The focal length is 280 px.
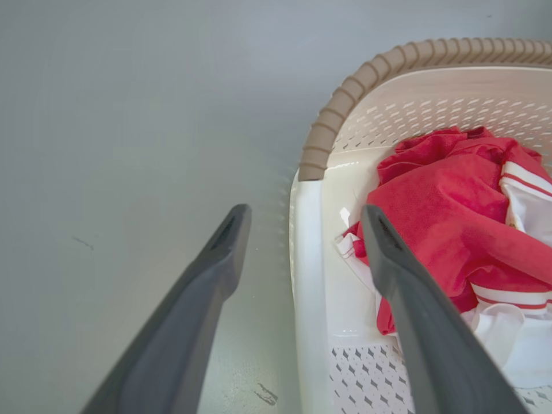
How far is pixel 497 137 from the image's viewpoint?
0.191m

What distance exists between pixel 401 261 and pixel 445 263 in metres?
0.125

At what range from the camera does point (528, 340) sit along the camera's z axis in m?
0.160

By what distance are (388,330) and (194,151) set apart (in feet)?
0.712

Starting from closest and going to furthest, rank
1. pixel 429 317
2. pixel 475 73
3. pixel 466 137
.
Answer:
1. pixel 429 317
2. pixel 475 73
3. pixel 466 137

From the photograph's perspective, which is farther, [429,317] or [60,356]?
[60,356]

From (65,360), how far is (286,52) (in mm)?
325

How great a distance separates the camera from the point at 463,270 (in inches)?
7.29

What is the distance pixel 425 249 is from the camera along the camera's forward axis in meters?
0.174

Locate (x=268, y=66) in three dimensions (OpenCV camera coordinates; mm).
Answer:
(-7, -128, 253)

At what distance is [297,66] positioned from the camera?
9.95 inches

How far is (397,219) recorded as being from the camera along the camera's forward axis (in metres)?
0.187

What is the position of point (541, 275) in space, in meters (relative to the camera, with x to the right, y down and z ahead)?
(0.168, 0.044, 0.163)

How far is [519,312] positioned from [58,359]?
34.0 cm

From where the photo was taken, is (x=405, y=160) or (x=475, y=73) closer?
(x=475, y=73)

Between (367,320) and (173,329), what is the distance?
0.647 feet

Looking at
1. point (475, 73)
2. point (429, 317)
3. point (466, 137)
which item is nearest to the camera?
point (429, 317)

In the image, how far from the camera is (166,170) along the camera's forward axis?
9.88 inches

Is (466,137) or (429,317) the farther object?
(466,137)

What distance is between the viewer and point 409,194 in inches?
7.27

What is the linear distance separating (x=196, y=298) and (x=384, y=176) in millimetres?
185

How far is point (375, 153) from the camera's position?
0.735 feet

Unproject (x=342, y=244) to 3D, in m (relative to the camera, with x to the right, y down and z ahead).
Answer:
(0.052, 0.030, 0.220)
